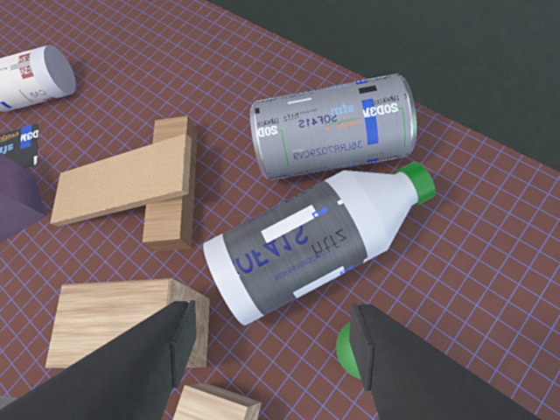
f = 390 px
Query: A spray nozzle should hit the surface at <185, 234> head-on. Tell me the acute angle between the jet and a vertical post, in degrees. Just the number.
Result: 90
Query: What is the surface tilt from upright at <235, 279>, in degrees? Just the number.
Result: 69
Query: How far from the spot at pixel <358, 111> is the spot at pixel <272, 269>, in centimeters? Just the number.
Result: 13
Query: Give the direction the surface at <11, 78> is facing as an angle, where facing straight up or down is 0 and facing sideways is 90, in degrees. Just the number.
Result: 40
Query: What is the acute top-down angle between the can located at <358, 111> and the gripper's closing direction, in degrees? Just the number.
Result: 7
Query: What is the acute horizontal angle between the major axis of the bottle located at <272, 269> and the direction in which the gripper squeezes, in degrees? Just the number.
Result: 27
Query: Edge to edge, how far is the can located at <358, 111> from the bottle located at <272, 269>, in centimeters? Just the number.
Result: 1
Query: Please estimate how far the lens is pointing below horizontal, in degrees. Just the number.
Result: 66
